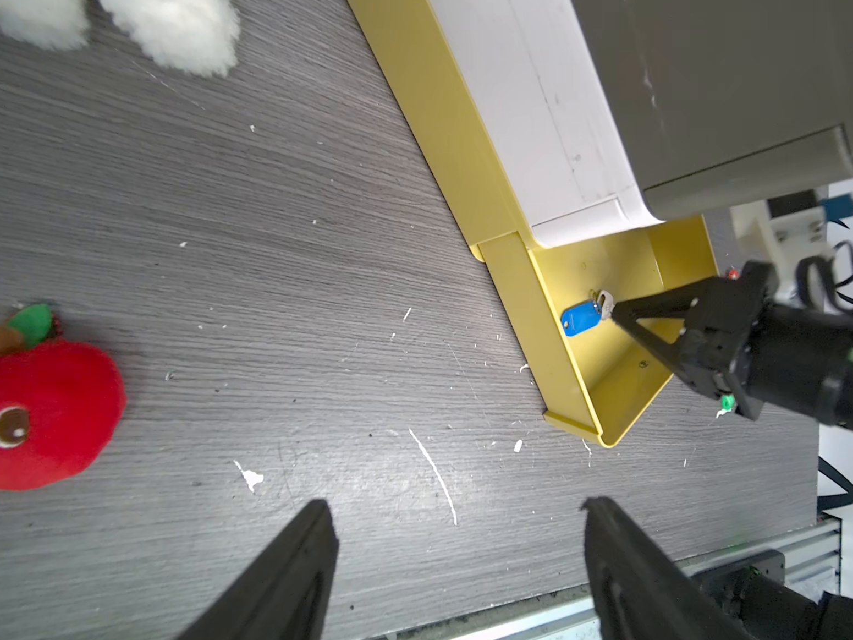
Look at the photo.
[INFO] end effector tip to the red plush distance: 175 millimeters
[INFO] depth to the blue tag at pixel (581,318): 329 millimeters
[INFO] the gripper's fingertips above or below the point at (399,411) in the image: Below
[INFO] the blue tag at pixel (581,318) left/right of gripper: Right
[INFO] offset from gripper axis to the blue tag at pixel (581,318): Right: 113 millimeters; down: 65 millimeters
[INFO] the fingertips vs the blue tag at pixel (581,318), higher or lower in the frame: Lower
